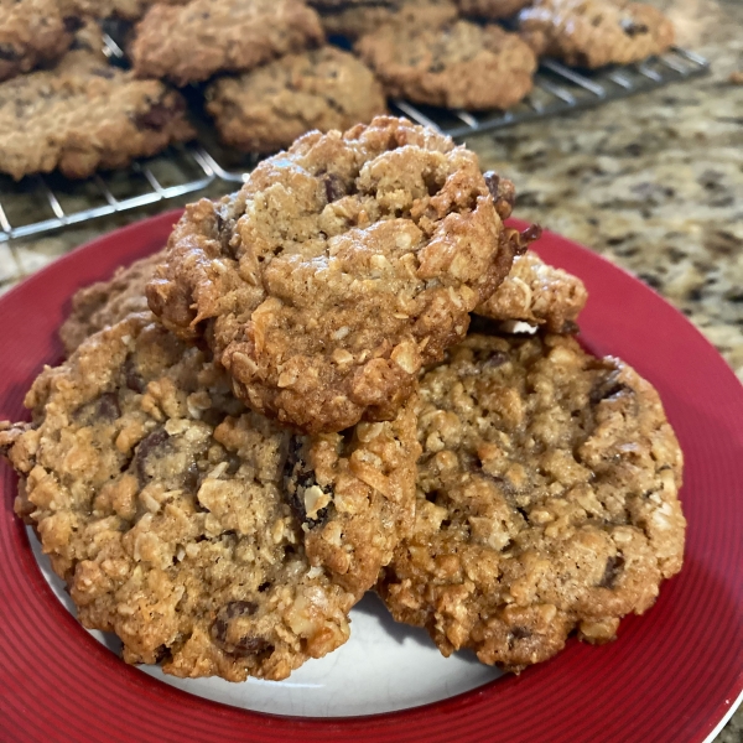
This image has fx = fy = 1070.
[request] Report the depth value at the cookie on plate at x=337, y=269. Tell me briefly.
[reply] 8.4 inches from the camera.
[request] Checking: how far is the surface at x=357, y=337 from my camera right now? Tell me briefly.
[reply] 8.2 inches.
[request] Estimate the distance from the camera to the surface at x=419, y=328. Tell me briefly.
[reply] The depth is 8.3 inches.
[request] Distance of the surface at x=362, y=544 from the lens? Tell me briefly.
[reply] Estimated at 8.3 inches.
